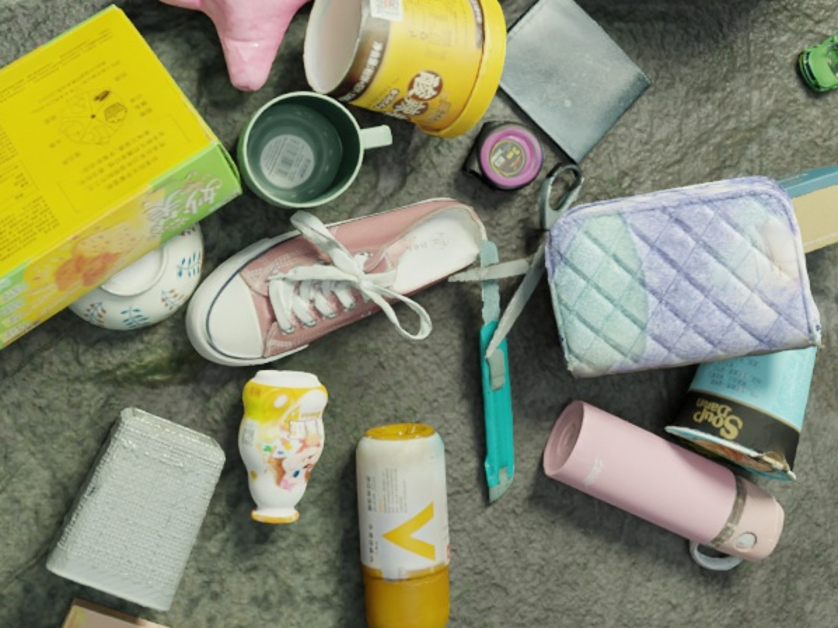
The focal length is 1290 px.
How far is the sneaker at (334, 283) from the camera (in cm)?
96.6
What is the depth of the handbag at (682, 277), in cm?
97.1
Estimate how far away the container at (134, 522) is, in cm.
92.2
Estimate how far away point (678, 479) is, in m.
1.01
